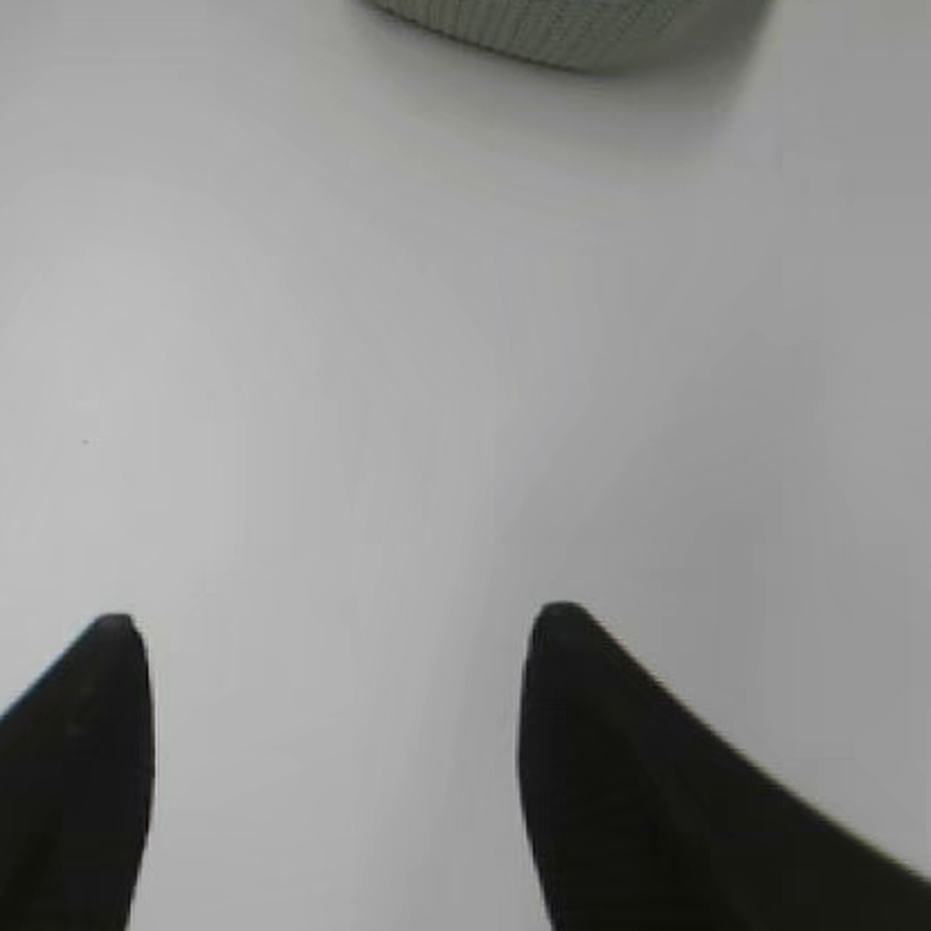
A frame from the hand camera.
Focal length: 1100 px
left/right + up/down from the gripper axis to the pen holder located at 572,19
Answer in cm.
right by 7.7 centimeters, up by 5.7 centimeters
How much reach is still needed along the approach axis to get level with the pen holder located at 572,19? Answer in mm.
274 millimeters
